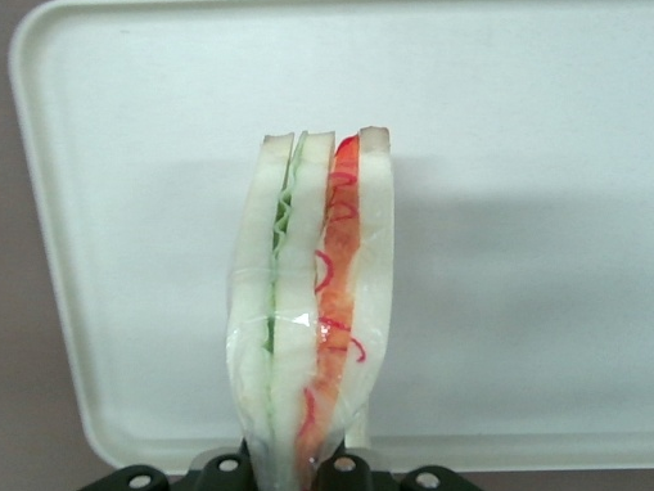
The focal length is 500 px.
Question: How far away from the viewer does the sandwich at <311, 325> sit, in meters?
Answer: 0.136

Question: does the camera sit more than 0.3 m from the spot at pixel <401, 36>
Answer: No

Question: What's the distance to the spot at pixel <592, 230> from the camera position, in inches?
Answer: 10.4

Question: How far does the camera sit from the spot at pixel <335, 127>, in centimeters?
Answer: 25.8

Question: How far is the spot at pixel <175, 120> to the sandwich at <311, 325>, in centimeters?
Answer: 16.9

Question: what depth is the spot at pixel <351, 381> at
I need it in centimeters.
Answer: 13.0

